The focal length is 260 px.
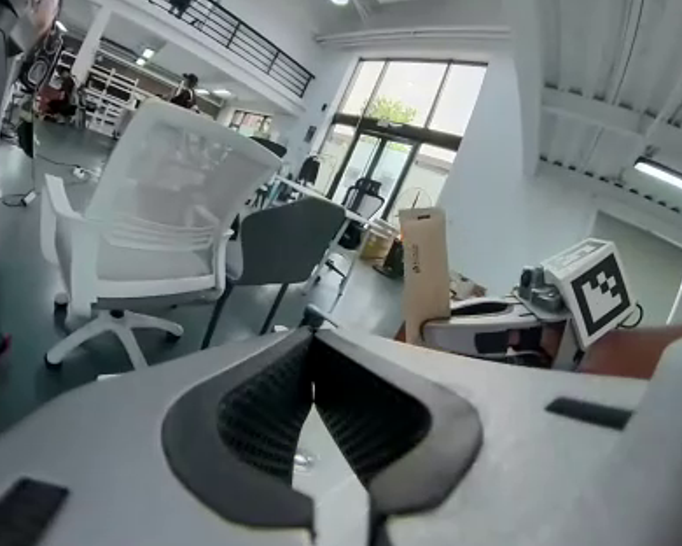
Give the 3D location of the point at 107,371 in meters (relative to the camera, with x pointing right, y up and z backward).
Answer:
(-0.742, -0.379, -0.695)

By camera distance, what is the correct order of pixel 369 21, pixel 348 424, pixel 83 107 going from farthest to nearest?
pixel 369 21 > pixel 83 107 > pixel 348 424

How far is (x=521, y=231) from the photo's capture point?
3534 millimetres

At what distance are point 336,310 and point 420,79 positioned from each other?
4908 mm

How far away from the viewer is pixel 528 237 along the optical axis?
11.454 feet

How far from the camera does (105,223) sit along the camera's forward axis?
17.65 inches

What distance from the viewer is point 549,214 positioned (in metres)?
3.314

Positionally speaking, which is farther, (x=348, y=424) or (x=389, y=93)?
(x=389, y=93)

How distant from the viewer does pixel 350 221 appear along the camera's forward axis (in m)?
2.144

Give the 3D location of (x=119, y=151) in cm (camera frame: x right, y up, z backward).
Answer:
(-42.3, 21.0, -36.3)

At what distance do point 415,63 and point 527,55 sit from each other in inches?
165.79

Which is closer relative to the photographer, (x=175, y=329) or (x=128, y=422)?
(x=128, y=422)

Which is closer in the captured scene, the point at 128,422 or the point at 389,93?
the point at 128,422

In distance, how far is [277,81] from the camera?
186.16 inches

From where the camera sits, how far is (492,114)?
354.3 cm

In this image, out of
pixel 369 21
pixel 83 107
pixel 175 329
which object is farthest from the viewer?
pixel 369 21

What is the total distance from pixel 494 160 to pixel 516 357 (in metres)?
4.442

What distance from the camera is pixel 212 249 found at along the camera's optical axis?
795 mm

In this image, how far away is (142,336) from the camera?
2.949 feet

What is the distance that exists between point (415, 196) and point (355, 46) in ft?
12.638

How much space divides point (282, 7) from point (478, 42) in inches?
163.25

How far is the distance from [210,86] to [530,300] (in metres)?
6.939

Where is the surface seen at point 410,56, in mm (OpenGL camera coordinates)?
(1620, 4392, -4312)
